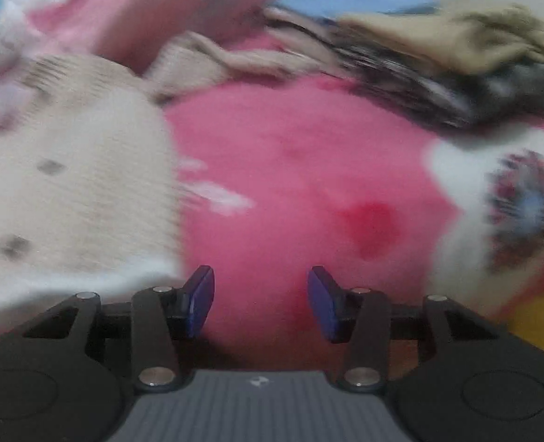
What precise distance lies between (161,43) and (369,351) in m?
0.696

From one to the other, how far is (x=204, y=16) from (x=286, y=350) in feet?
2.194

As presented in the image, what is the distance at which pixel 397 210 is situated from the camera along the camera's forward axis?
0.251m

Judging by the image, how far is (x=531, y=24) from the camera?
0.769 ft

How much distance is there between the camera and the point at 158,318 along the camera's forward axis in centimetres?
8.0

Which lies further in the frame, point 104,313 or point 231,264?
point 231,264

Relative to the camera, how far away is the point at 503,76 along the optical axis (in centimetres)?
23.7

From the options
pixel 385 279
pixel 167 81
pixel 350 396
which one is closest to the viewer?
pixel 350 396

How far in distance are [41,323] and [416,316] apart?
0.098 metres

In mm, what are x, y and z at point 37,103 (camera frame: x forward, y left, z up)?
(545, 462, 228)

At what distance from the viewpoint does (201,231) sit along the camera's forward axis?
0.892 ft

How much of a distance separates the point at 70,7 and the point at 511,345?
1000 mm

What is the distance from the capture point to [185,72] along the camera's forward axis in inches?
21.46

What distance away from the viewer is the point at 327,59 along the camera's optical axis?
0.506 m

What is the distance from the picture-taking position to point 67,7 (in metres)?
0.656

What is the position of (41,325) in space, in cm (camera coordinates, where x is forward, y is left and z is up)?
(7.3, 5.9, -2.8)

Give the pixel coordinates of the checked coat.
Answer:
(34, 204)
